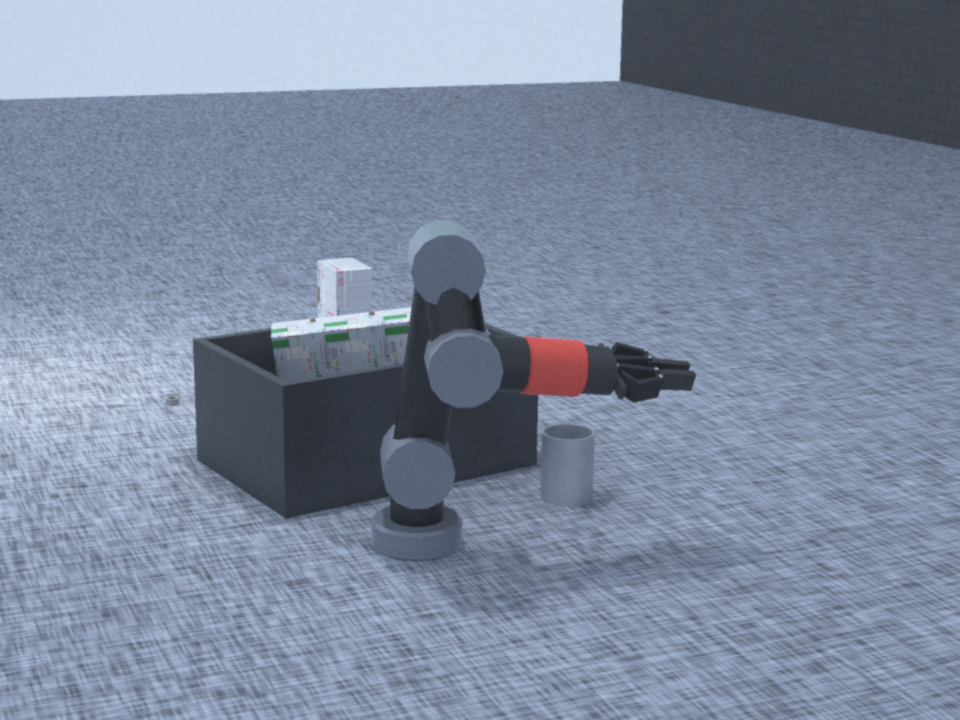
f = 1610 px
1. Could you estimate how far the spot at pixel (328, 372) is from the camera? Answer in centimetres. Tell me briefly.
210 cm or so.
2. Give me the range from the camera to the mug seen at (567, 464). Answer in centimetres. Answer in a sentence.
I'd estimate 201 cm.
3. At what distance from the camera does the box seen at (339, 343) appear? Answer in centimetres. Tell me briefly.
208 cm or so.
4. In this picture, how far from the camera is the spot at pixel (325, 553)? Answer in centimetres. Tell me briefly.
Looks like 187 cm.
